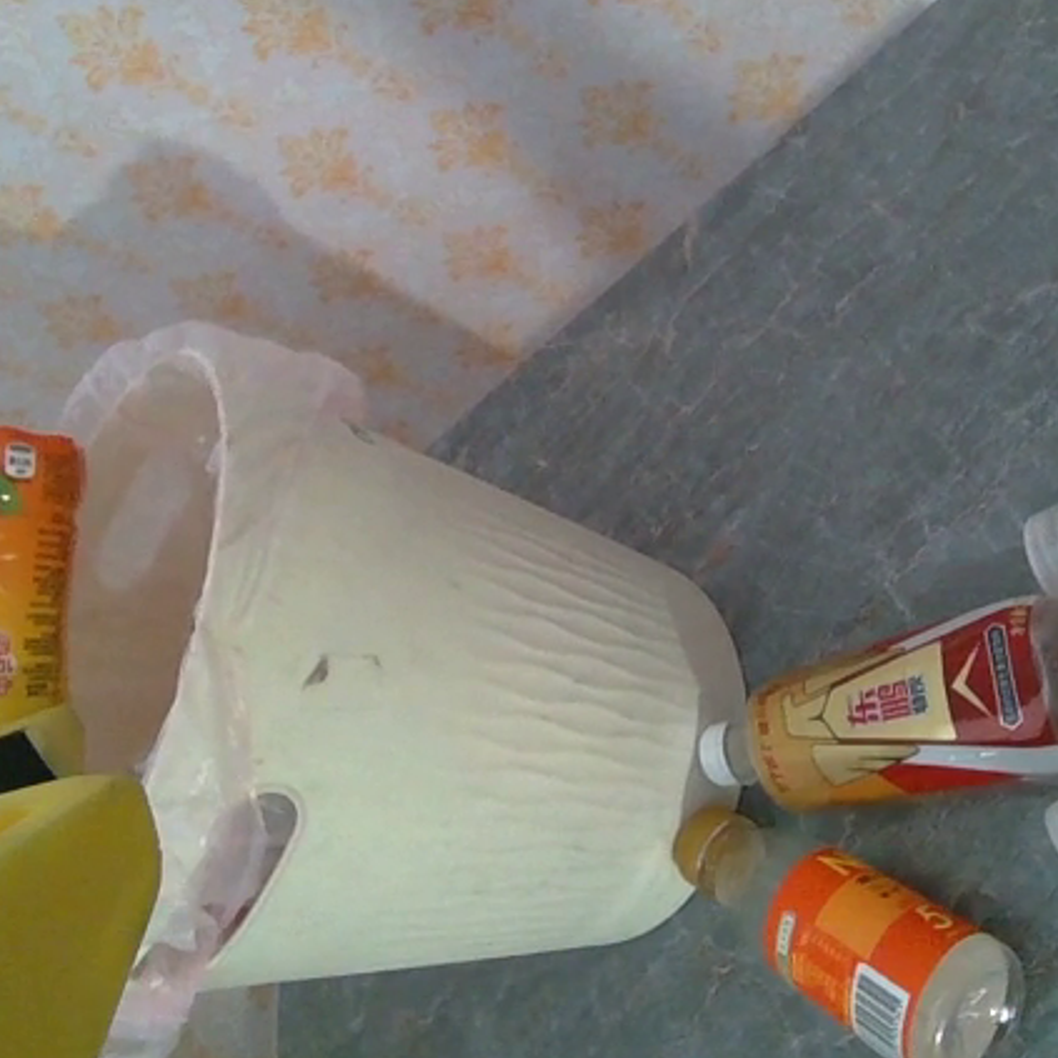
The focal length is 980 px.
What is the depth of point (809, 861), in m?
0.410
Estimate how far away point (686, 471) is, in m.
0.608
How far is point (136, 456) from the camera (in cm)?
48.4
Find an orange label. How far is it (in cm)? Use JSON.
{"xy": [859, 941], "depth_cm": 37.0}
